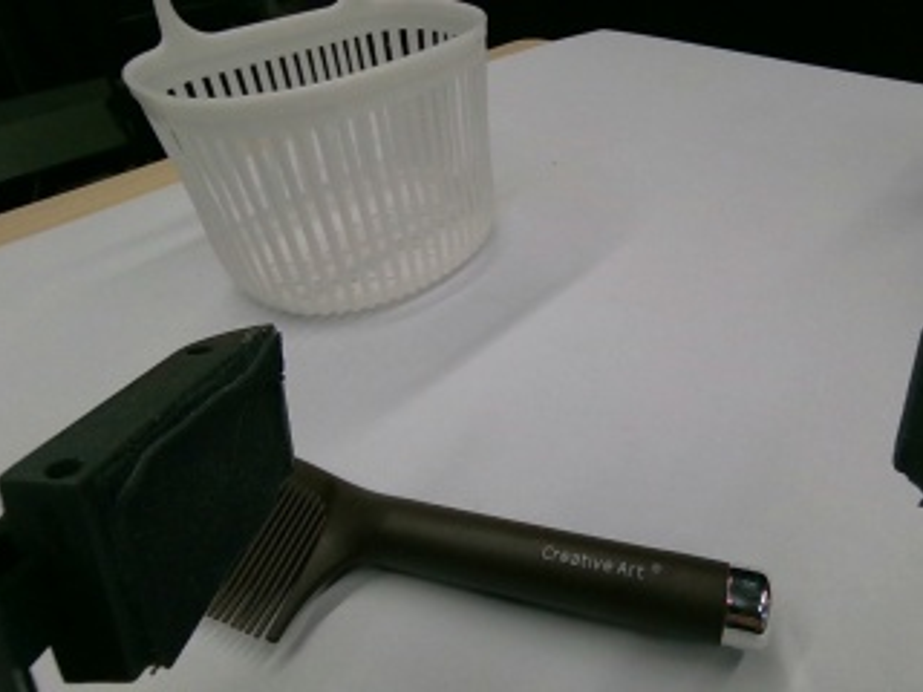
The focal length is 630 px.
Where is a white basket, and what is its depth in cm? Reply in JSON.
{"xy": [315, 108], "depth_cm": 19.9}
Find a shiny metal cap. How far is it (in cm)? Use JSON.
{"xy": [748, 598], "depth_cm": 14.2}
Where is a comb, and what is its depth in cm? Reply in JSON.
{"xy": [673, 595], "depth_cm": 14.5}
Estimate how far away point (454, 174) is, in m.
0.258
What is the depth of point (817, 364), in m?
0.230
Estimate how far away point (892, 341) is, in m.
0.240
